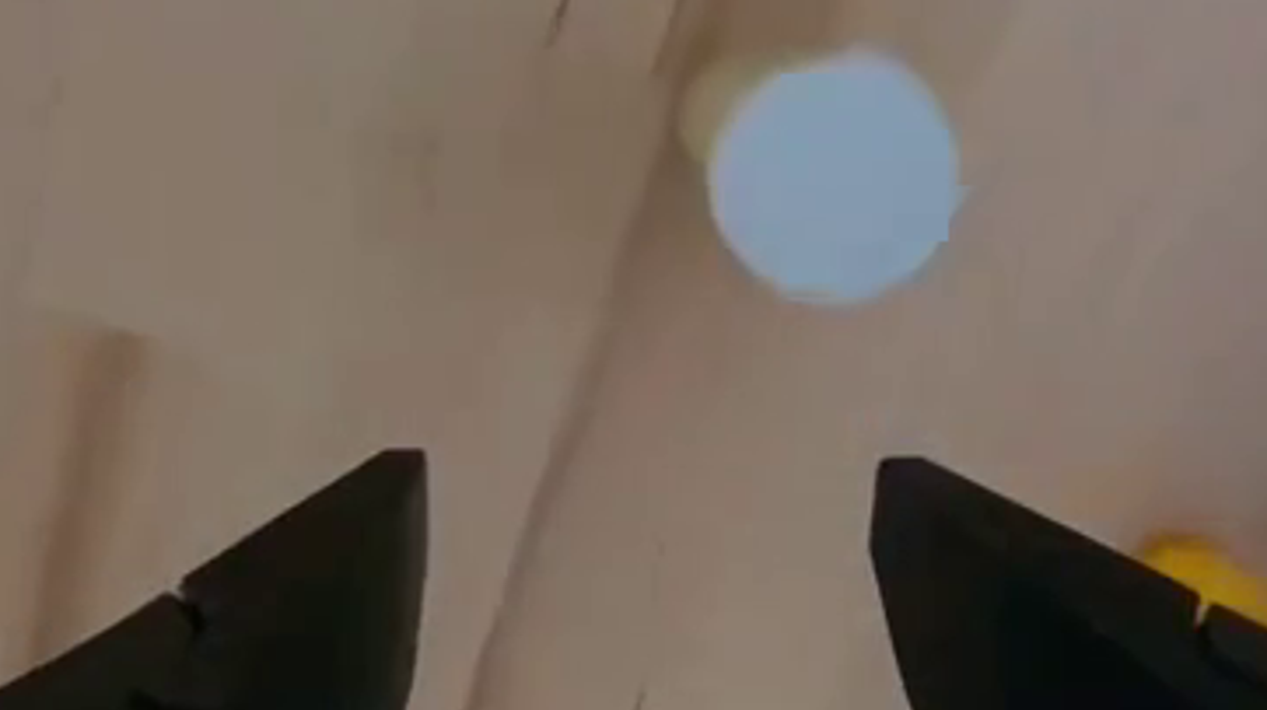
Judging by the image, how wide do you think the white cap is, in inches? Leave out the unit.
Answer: 1.0
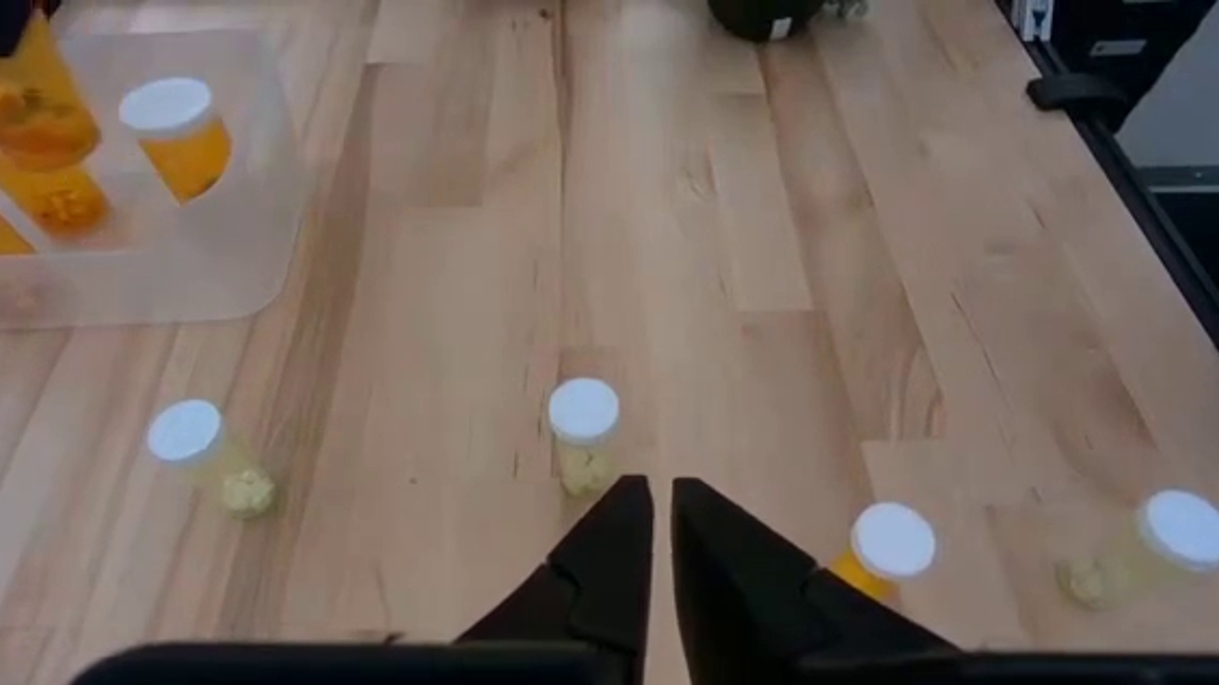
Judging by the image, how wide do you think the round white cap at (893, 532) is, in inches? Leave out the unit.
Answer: 1.1
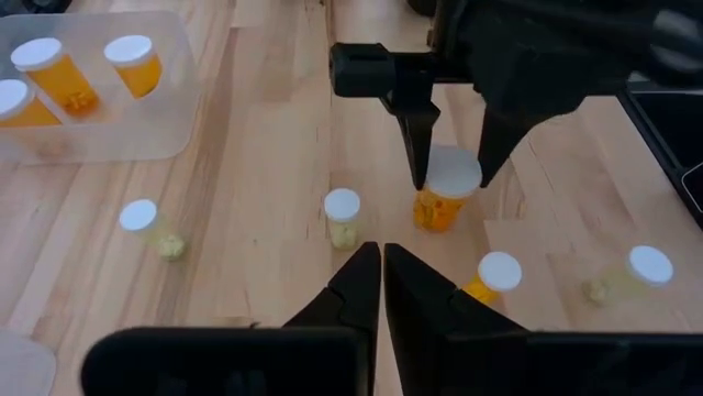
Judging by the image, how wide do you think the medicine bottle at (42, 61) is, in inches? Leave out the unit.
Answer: 1.6
